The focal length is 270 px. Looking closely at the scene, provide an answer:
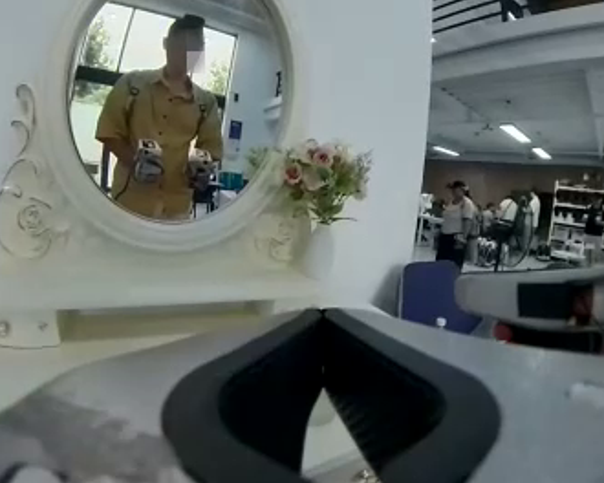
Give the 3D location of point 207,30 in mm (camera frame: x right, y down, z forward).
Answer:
(-202, -421, 440)

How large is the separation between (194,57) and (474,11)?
11.024 feet

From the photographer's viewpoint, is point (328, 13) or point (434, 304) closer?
point (328, 13)

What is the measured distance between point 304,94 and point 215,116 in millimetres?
213

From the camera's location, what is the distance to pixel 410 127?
33.51 inches

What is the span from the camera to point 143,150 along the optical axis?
46.2 centimetres

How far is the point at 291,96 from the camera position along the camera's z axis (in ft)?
1.810

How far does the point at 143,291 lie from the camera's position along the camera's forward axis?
43.7 centimetres

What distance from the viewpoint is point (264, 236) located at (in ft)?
2.032

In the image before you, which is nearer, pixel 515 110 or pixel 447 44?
pixel 447 44

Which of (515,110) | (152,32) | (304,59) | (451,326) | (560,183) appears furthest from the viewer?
(560,183)

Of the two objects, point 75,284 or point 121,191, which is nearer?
point 75,284

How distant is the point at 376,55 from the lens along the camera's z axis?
2.216 feet

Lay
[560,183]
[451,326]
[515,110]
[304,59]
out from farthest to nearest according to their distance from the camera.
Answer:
[560,183] → [515,110] → [451,326] → [304,59]

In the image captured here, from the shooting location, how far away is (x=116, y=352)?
0.411 meters

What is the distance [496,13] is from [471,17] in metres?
0.352

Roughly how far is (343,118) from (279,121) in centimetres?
19.0

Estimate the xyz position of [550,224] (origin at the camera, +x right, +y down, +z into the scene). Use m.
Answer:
(4.608, -0.052, 4.165)

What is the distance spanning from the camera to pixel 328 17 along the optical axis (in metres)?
0.544

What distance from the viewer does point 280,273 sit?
63.8 centimetres

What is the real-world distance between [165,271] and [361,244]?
0.538 metres

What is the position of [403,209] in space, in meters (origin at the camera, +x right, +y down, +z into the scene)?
(0.355, -0.102, 0.931)

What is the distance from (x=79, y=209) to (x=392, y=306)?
100.1 centimetres
